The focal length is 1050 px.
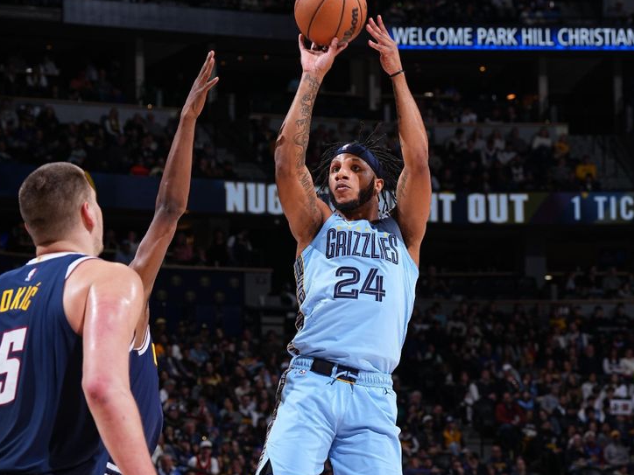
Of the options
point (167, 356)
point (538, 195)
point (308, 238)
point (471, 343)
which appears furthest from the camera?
point (538, 195)

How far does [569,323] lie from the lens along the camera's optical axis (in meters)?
24.7

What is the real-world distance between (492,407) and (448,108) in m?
12.7

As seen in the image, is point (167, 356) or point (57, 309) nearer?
point (57, 309)

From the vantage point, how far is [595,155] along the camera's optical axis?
29542 mm

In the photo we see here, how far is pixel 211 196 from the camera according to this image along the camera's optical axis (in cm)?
2502

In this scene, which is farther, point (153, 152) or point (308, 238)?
point (153, 152)

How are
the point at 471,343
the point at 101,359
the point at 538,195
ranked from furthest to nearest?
the point at 538,195, the point at 471,343, the point at 101,359

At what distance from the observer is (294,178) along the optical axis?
573cm

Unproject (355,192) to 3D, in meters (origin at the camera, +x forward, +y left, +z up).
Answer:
(5.89, -0.21, 0.25)

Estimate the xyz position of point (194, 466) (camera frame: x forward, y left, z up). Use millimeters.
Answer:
(15147, 1757, -3301)

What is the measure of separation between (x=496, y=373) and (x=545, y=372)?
3.22 ft

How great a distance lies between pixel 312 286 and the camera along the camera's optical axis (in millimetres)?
5632

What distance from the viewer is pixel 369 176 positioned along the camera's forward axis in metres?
5.96

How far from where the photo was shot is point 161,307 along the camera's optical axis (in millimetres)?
22952

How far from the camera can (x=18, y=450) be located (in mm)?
3063

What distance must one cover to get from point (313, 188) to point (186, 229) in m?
22.9

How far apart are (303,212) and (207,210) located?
63.5ft

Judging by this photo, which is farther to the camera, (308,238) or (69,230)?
(308,238)

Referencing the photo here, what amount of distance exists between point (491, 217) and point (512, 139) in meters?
3.13

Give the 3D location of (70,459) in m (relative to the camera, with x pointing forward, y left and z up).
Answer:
(3.13, 0.73, -0.66)

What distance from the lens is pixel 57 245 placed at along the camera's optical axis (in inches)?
131

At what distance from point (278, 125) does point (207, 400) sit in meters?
12.8
